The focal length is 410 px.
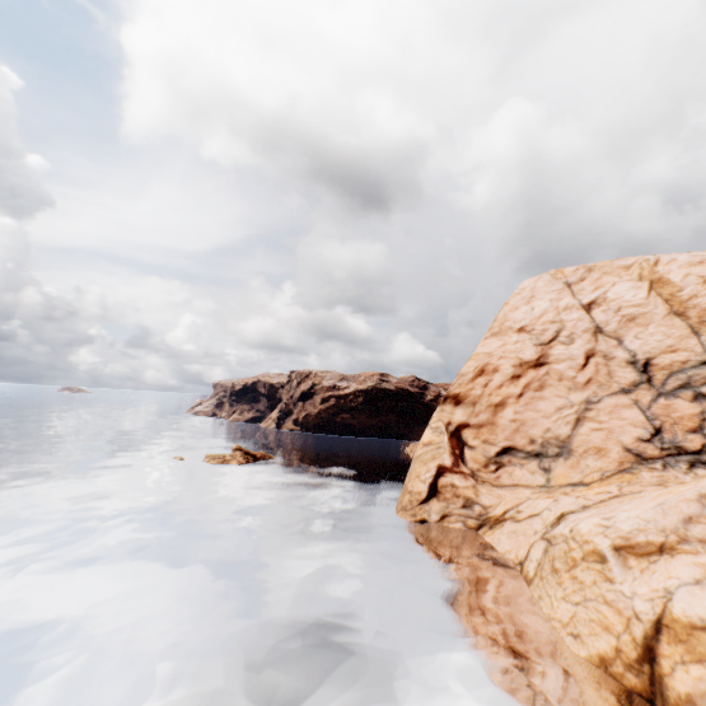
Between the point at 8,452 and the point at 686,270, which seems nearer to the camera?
the point at 686,270

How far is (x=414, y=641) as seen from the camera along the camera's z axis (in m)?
17.5

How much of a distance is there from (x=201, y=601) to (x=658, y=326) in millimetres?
42746

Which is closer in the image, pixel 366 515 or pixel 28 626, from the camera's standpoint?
pixel 28 626

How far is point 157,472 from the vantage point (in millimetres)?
47626

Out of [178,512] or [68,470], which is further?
[68,470]

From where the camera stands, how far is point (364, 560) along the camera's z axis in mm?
25737

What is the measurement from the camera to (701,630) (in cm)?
1404

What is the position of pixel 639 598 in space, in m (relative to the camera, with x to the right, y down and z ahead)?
(11.58, 9.93, 16.05)

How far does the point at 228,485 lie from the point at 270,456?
59.4 ft

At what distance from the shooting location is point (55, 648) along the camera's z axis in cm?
1631

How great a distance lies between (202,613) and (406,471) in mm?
40411

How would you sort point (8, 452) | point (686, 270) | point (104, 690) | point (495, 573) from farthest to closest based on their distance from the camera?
point (8, 452)
point (686, 270)
point (495, 573)
point (104, 690)

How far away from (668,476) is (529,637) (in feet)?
69.7

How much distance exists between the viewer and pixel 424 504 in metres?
34.8

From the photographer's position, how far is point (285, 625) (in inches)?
723

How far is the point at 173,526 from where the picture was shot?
3035cm

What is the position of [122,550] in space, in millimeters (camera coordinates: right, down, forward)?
(-14030, 12115, 25764)

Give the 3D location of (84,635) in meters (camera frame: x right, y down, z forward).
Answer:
(-10.82, 11.46, 17.15)

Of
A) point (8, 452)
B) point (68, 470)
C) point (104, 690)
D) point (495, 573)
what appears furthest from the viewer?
point (8, 452)

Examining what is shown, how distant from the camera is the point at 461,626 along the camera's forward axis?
1880cm

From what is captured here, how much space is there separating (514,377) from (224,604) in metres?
35.7

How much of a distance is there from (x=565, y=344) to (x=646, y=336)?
753cm
